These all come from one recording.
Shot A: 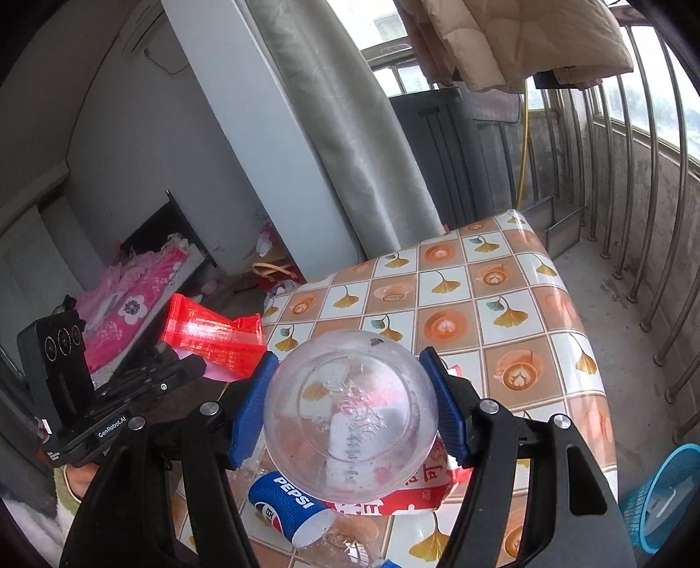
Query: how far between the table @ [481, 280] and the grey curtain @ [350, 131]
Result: 60.8 centimetres
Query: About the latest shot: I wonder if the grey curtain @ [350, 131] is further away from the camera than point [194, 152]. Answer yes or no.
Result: No
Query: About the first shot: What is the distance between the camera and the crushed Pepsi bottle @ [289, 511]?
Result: 18.6 centimetres
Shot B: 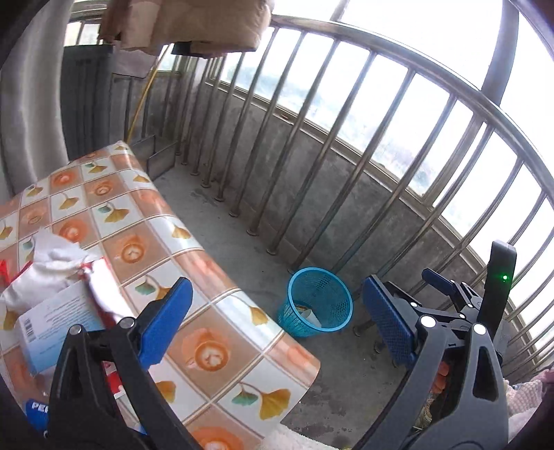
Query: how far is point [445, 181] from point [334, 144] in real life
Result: 49.0 centimetres
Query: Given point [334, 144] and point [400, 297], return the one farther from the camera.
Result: Point [334, 144]
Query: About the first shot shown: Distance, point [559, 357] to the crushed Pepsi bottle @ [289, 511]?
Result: 35.2 centimetres
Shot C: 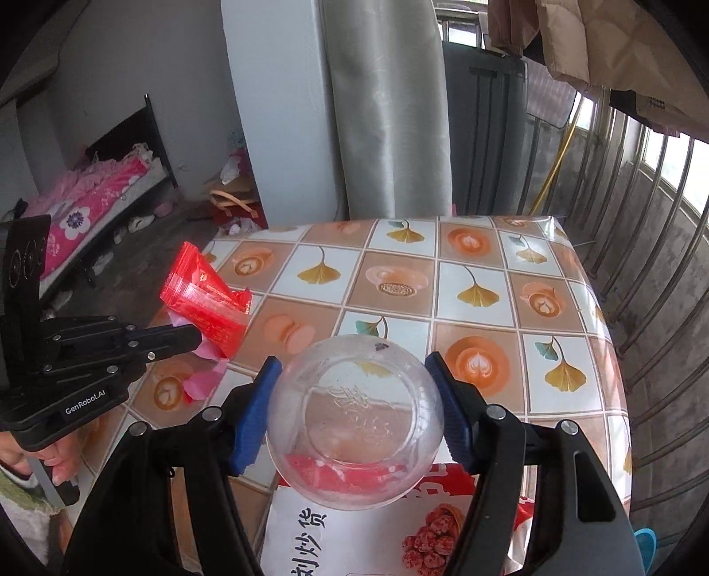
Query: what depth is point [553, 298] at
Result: 27.6 centimetres
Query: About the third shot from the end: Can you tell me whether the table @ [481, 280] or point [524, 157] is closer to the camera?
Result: The table @ [481, 280]
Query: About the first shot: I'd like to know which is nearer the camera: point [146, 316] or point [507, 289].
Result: Point [507, 289]
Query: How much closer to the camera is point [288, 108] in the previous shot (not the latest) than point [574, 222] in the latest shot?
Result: 20.3 centimetres
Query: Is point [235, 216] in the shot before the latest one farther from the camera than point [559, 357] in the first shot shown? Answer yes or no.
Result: Yes
